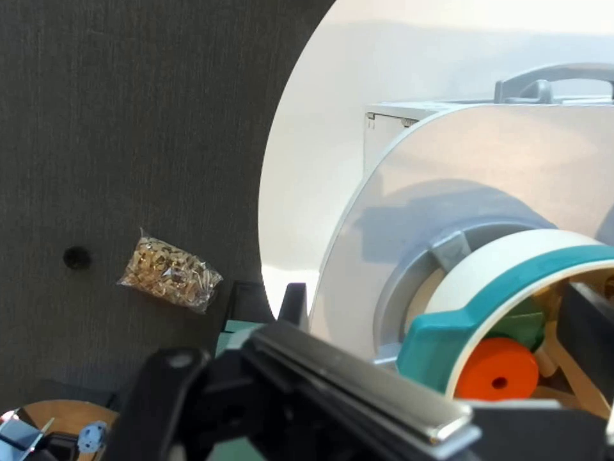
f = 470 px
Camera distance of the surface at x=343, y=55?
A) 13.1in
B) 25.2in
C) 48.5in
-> B
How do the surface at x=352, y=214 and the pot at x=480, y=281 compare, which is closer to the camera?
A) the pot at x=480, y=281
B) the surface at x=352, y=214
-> A
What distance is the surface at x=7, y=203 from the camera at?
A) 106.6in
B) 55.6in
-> B
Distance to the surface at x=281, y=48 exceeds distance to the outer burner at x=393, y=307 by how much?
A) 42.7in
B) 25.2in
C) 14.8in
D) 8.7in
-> A
